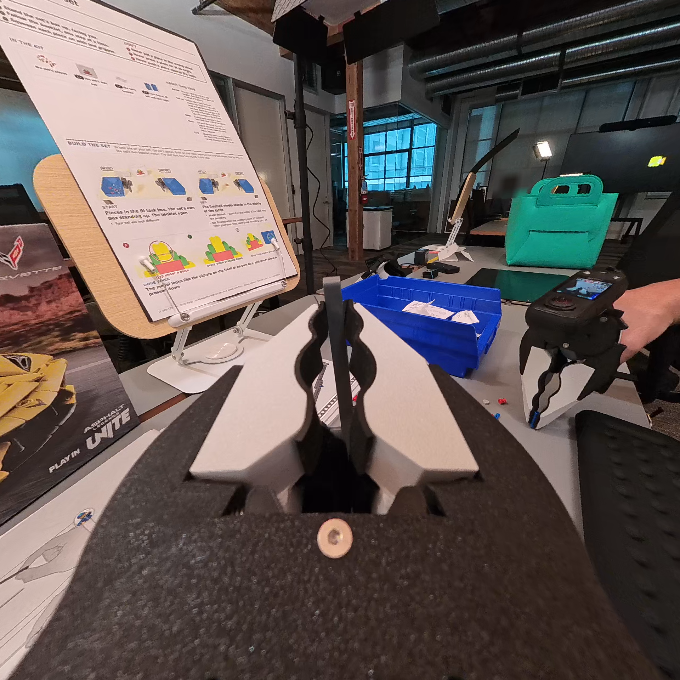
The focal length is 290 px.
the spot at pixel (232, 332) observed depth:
659 mm.
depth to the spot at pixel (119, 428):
373 mm.
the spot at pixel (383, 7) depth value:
635 mm.
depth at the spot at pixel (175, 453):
68 mm.
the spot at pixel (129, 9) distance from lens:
2784 mm.
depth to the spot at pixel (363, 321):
118 mm.
